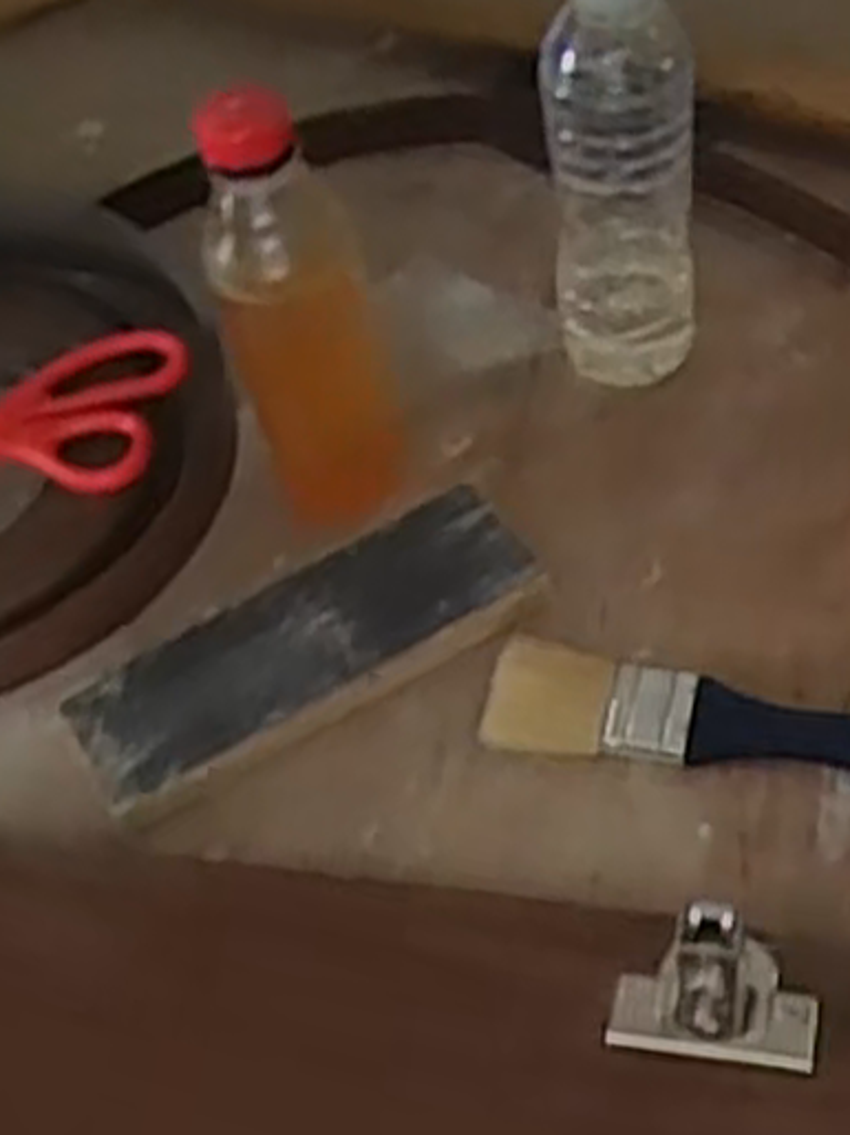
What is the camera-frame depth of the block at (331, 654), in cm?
61.3
